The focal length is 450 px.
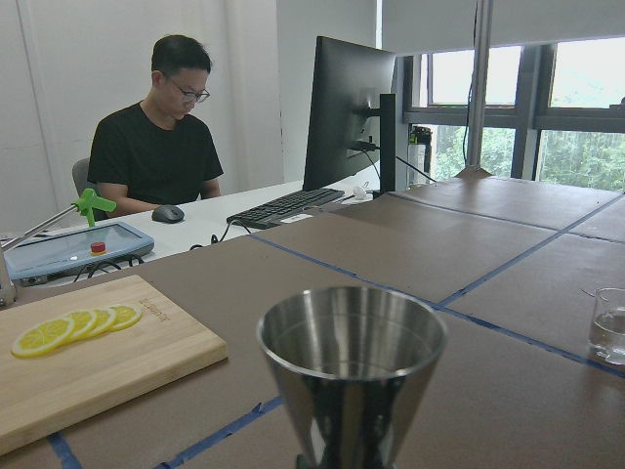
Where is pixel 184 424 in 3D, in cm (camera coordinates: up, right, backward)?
(-15.0, -10.3, -36.4)

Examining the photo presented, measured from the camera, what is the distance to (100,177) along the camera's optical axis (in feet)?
5.205

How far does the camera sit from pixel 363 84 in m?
1.107

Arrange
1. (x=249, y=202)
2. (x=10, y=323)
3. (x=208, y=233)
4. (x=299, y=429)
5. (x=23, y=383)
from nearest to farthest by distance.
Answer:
(x=299, y=429) → (x=23, y=383) → (x=10, y=323) → (x=208, y=233) → (x=249, y=202)

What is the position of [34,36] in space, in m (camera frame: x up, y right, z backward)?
(0.942, -1.308, -2.120)

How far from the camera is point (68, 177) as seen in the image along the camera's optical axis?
7.736 feet

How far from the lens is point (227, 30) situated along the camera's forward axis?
8.192 ft

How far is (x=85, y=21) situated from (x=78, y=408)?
7.988ft

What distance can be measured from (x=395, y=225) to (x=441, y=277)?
0.814 ft

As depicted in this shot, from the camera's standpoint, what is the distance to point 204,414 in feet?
1.229

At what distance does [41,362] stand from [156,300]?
142mm

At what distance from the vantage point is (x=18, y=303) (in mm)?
558

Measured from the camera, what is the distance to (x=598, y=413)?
36.4cm

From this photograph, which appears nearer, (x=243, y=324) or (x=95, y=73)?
(x=243, y=324)

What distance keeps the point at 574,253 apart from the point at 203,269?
57.3 cm

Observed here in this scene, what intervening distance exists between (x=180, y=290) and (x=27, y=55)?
2117 millimetres

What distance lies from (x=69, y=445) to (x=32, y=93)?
7.607 feet

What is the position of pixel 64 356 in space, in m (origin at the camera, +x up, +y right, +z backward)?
(-0.113, -0.235, -0.429)

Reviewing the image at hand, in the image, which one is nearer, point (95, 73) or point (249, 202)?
point (249, 202)

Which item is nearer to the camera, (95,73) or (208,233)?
(208,233)

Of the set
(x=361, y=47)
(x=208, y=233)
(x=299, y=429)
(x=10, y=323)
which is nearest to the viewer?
(x=299, y=429)

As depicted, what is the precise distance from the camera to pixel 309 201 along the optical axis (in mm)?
1391

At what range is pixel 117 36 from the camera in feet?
7.786
